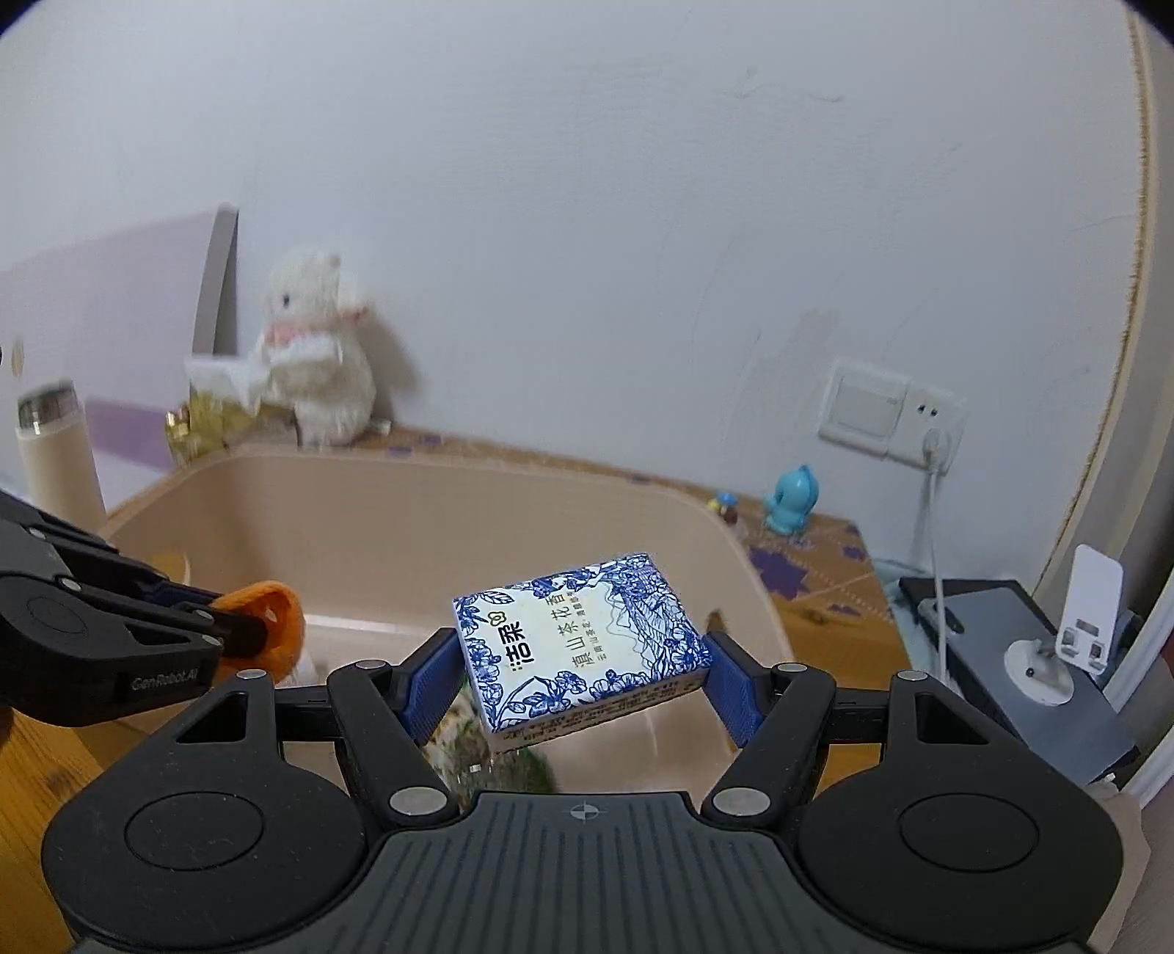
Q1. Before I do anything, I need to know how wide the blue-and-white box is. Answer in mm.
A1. About 56 mm.

